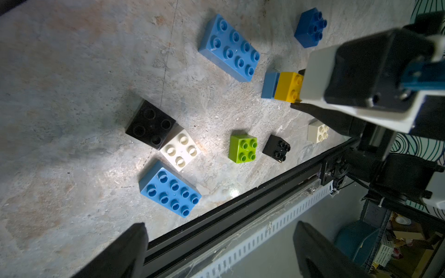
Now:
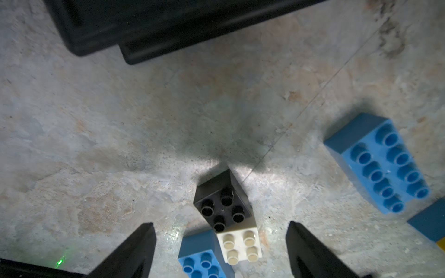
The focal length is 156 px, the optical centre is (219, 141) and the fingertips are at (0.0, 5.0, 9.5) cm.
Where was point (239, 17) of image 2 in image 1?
out of view
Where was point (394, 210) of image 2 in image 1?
[250, 74]
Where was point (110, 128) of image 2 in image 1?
out of view
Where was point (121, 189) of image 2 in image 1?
[47, 169]
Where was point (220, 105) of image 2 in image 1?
[105, 44]
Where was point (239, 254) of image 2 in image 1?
[184, 157]
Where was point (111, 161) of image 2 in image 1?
[17, 143]
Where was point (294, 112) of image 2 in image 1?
[167, 33]
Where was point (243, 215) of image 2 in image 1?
[168, 120]
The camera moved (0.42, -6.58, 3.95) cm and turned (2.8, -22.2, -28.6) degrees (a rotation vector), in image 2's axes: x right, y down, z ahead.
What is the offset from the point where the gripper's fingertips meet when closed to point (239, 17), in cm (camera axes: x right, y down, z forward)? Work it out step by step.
In image 1: out of view, so can't triangulate
Depth ≈ 8.4 cm
Right of the camera ≈ 1.1 cm
Down from the camera ≈ -6.3 cm
Offset = (right, down, depth) - fingertips = (1.1, -6.3, 8.4) - (0.0, 5.0, 9.5) = (1.1, -11.3, -1.1) cm
Would the fingertips close on that exact spot? no
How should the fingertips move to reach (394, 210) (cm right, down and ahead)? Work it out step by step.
In image 1: (250, 74)
Lens distortion: small, but non-square pixels can throw off triangulation
Depth ≈ 10.6 cm
Right of the camera ≈ 12.0 cm
Down from the camera ≈ 4.4 cm
Offset = (right, down, depth) - fingertips = (12.0, 4.4, 10.6) - (0.0, 5.0, 9.5) = (12.0, -0.6, 1.1) cm
Would the fingertips close on that exact spot? no
